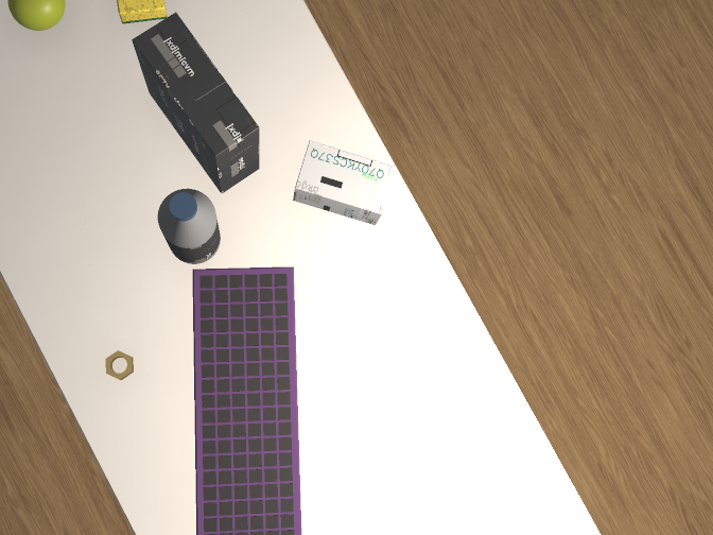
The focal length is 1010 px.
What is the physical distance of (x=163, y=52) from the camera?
116.2 cm

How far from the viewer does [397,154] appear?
2.12 meters

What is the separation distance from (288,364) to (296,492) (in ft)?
0.53

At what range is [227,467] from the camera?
1.27 m

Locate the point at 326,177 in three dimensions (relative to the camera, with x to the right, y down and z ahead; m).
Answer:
(-0.038, -0.113, 1.280)

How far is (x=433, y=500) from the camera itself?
130.4 cm

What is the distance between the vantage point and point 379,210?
128.0 cm

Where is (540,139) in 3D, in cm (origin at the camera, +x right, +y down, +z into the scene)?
(39.3, -27.3, 215.7)

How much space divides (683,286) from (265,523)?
122.3cm

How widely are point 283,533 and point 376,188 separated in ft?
1.47

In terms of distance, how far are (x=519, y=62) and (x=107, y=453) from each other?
1309 millimetres

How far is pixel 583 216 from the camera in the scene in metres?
2.14

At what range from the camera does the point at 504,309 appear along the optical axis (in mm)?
2093

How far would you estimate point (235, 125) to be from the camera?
3.795 ft

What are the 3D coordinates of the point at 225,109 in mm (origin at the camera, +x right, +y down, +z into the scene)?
(-149, -180, 1158)

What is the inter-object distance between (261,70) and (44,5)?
287 mm

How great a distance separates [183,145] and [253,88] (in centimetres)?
12.2

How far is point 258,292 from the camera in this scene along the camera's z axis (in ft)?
4.29
